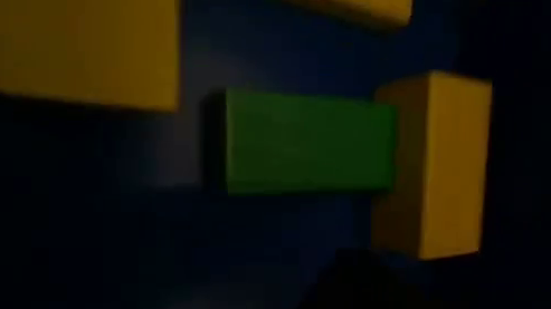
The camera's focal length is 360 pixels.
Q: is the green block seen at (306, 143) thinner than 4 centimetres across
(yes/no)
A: yes
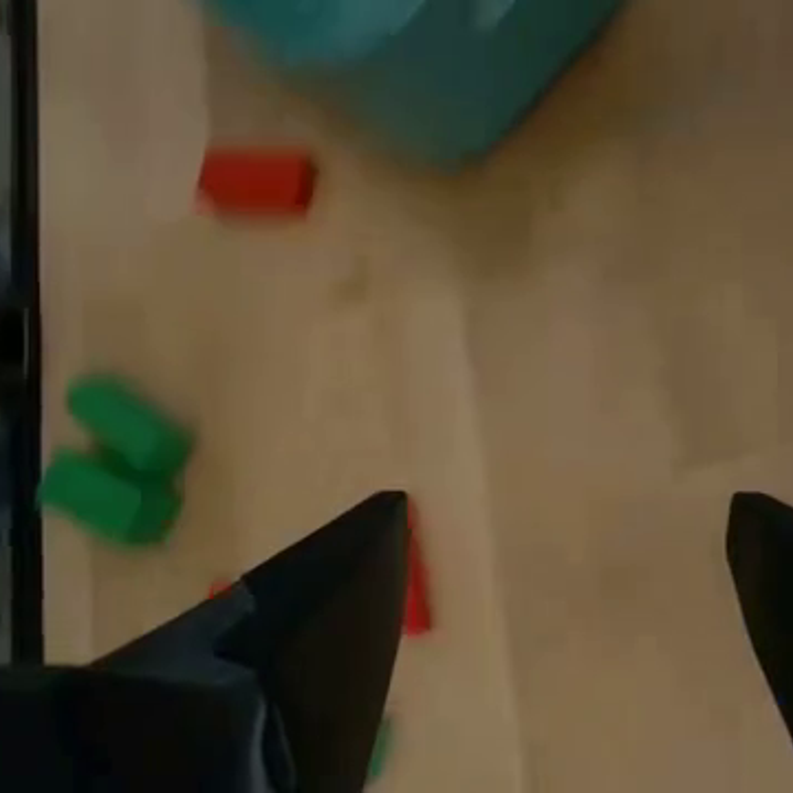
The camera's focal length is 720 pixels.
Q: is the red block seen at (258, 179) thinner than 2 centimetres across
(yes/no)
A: no
